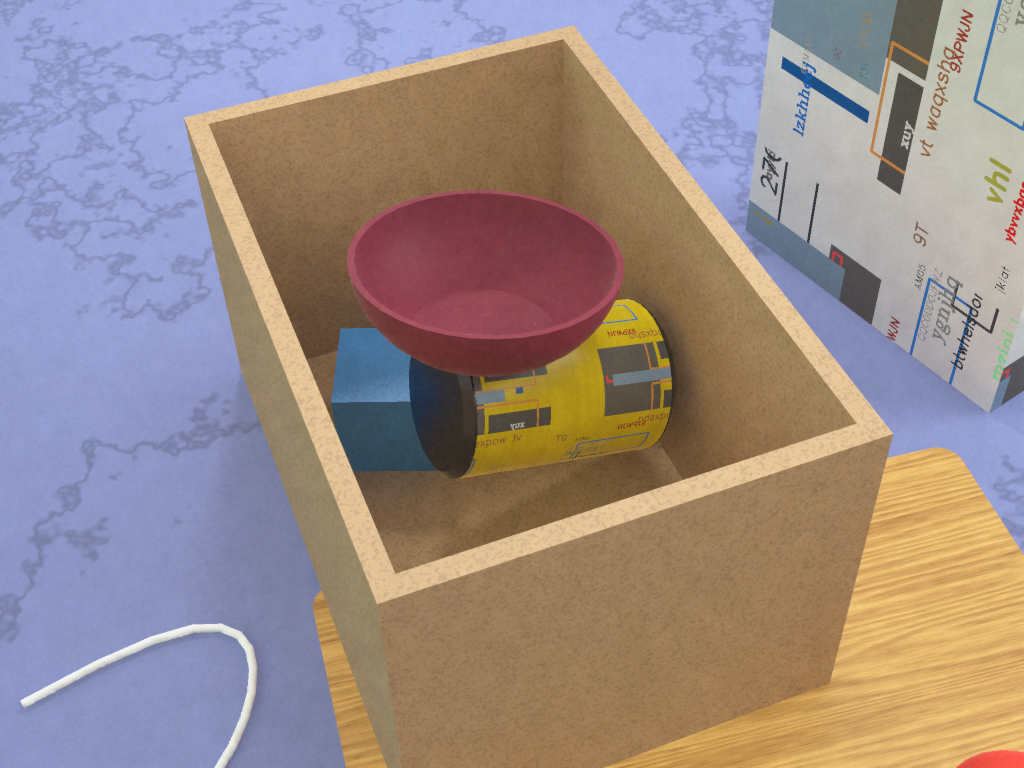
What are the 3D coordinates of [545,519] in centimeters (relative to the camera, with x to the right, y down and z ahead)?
(1.7, 6.8, 71.7)

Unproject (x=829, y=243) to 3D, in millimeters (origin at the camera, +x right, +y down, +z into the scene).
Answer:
(180, -80, 811)

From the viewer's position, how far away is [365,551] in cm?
49.7

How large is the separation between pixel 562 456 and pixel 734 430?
0.081 m

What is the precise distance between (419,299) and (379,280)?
0.90 inches

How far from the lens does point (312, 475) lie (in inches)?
22.48

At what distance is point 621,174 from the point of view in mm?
692

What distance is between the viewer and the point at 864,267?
0.795m

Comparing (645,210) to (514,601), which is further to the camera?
(645,210)

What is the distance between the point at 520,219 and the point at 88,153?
40.2 cm

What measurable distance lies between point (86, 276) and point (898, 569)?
49.6 cm

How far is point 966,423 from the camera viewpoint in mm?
760

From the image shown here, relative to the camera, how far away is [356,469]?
2.429 feet

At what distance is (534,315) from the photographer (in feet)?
2.134

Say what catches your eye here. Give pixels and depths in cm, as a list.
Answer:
- can (551, 402): 64.7 cm
- block (375, 404): 70.5 cm

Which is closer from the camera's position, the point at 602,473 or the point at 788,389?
the point at 788,389

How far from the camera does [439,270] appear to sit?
66.3 cm

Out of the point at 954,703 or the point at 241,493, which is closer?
the point at 954,703
